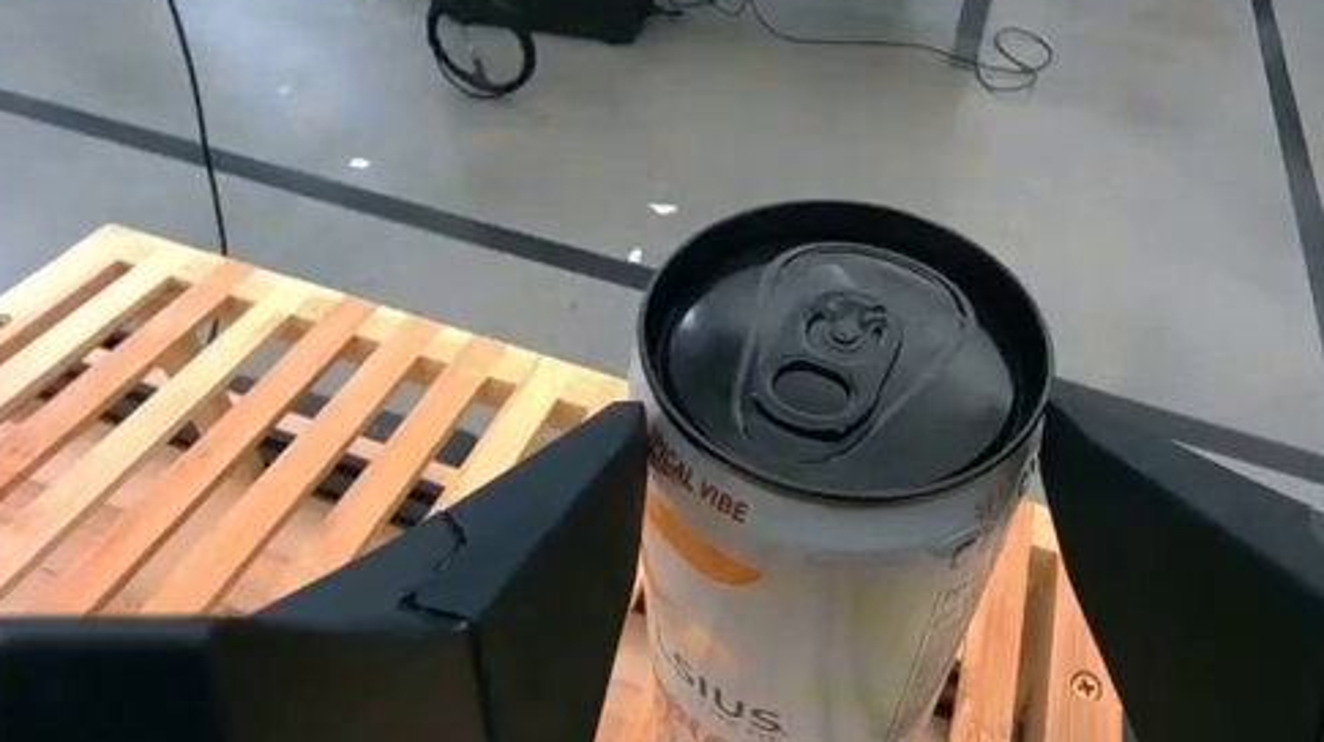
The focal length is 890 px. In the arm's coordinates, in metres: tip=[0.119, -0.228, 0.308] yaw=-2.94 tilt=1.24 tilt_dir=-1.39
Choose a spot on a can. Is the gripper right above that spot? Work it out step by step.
Can: pixel (842, 467)
Spot straight below the gripper: (856, 436)
Offset right in the picture ≈ -0.002 m
Offset up in the picture ≈ -0.005 m
Picture right, in the arm's axes = (cos(yaw), sin(yaw)) = (cos(-2.94), sin(-2.94)) = (-0.980, -0.200)
Picture up, in the arm's axes = (-sin(yaw), cos(yaw)) = (0.200, -0.980)
Move = offset right * picture right + offset up * picture up = -0.002 * (-0.980, -0.200) + (-0.005) * (0.200, -0.980) = (0.001, 0.005) m
Goal = tip + move = (0.119, -0.228) + (0.001, 0.005) = (0.120, -0.223) m
Length of the move = sqrt(0.001^2 + 0.005^2) = 0.005 m
Lined up (within 0.02 m)? 0.005 < 0.02, so yes
